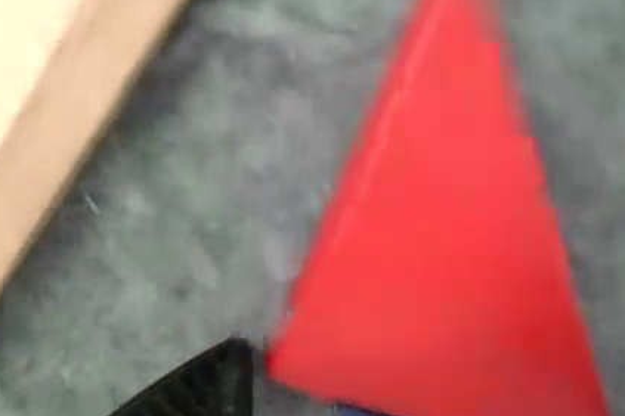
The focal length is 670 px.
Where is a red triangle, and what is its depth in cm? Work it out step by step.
Pixel: (436, 317)
Opposite edges: (303, 274), (550, 204)
Apparent size = √((550 - 303)² + (274 - 204)²) = 257 px
True size ≈ 4.3 cm
Depth = focal length · true size / apparent size = 670 · 4.3 / 257 = 11.2 cm
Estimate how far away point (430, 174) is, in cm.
10.8
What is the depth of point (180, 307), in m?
0.126
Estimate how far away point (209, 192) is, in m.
0.116
